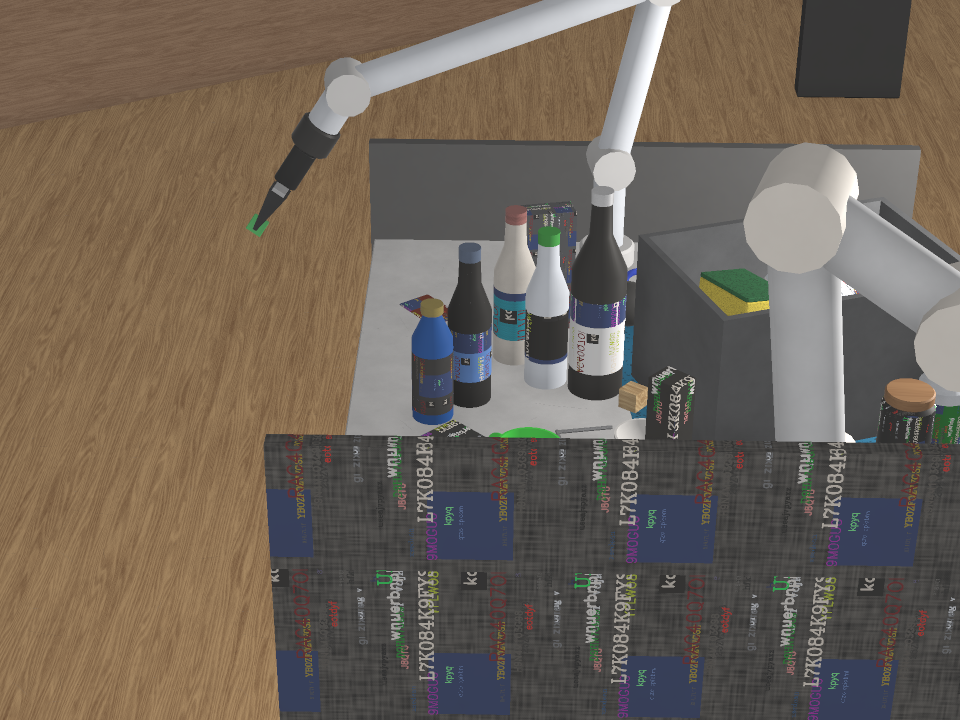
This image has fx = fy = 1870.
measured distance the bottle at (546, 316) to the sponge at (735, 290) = 0.9 feet
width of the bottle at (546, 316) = 0.2 feet
